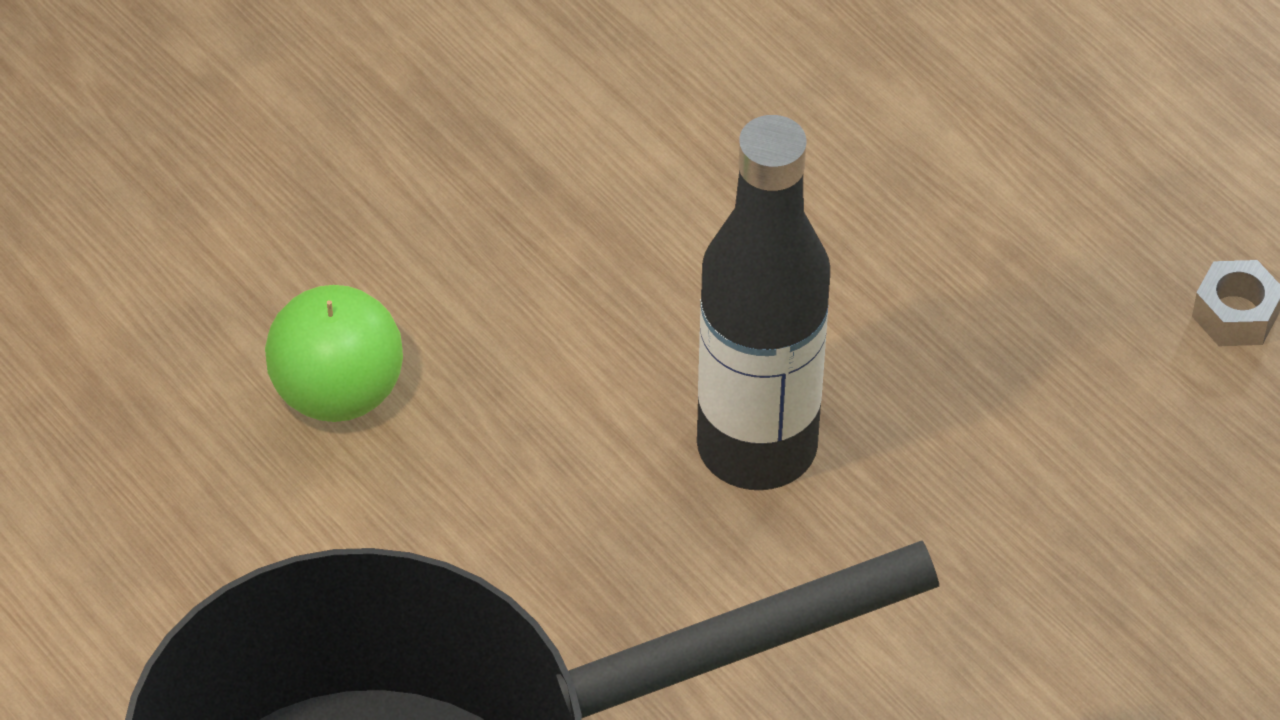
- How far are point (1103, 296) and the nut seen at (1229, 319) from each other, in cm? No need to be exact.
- 7 centimetres
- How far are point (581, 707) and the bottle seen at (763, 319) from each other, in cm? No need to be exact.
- 21 centimetres
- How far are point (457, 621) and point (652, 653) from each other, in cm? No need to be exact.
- 11 centimetres
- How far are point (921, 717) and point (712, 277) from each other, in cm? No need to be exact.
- 23 centimetres
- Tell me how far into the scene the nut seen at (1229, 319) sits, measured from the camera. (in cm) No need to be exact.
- 197 centimetres
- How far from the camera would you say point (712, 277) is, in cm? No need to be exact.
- 182 centimetres
